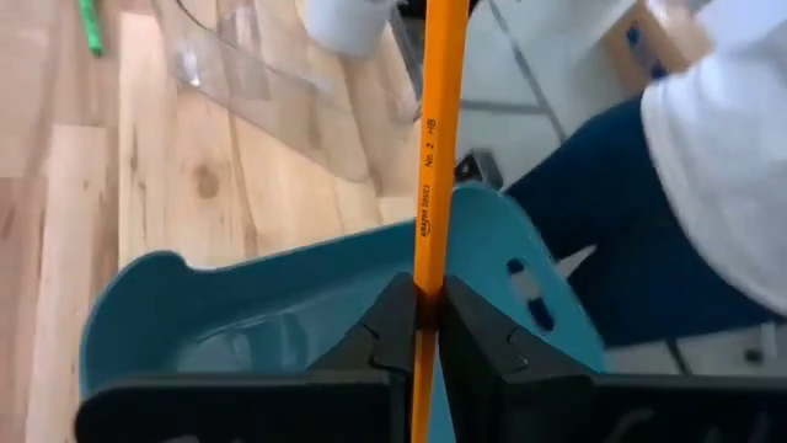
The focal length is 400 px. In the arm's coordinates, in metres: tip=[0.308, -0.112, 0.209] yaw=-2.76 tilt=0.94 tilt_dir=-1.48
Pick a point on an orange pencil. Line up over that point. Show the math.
Orange pencil: pixel (433, 147)
Going straight down, the gripper lands at: (297, 400)
Gap right in the picture: about -0.017 m (as if seen from straight overhead; perspective puts the point's pixel right of the landing spot)
Gap up in the picture: about 0.016 m
Picture right, in the arm's axes = (cos(yaw), sin(yaw)) = (cos(-2.76), sin(-2.76)) = (-0.928, -0.372)
Picture up, in the arm's axes = (-sin(yaw), cos(yaw)) = (0.372, -0.928)
Move = gap right * picture right + gap up * picture up = -0.017 * (-0.928, -0.372) + 0.016 * (0.372, -0.928) = (0.022, -0.009) m
Goal = tip + move = (0.308, -0.112) + (0.022, -0.009) = (0.330, -0.121) m
Distance to move = sqrt(0.022^2 + (-0.009)^2) = 0.024 m
Lined up already (within 0.02 m)? 0.024 >= 0.02, so no
